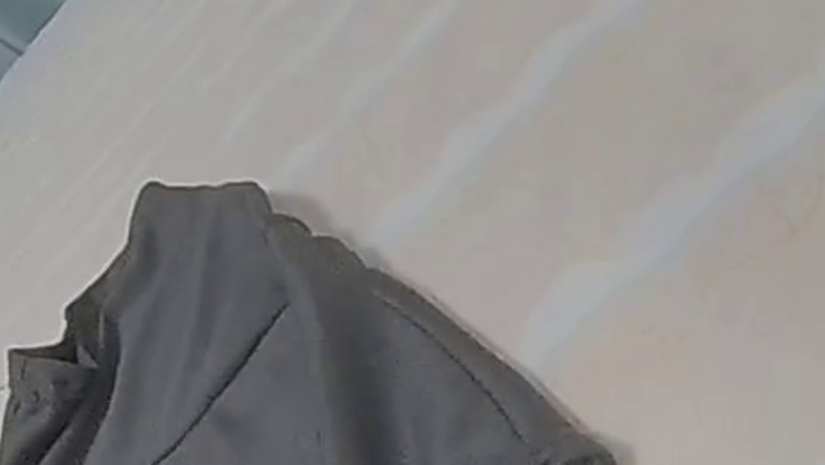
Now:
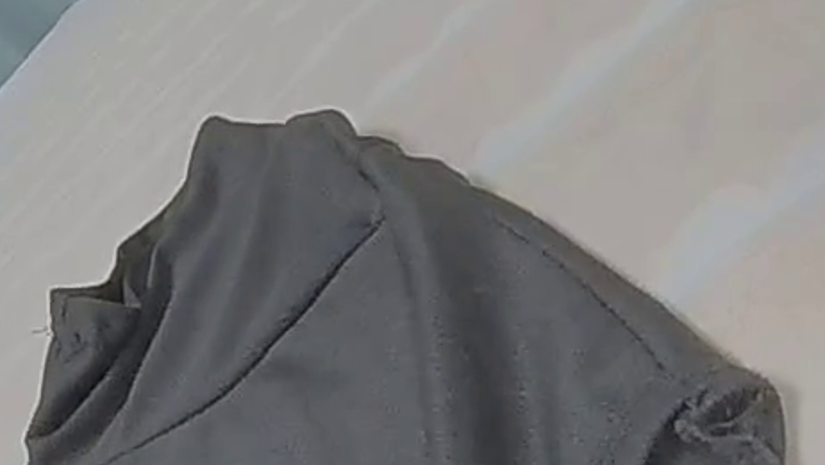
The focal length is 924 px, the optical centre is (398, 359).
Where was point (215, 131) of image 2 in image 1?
[152, 195]
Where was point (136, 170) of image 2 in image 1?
[83, 229]
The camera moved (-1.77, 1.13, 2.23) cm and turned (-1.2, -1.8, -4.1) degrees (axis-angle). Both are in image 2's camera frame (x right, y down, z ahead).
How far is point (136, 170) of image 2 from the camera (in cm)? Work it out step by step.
In image 1: (83, 229)
Lens distortion: too large to triangulate
Depth ≈ 49.0 cm
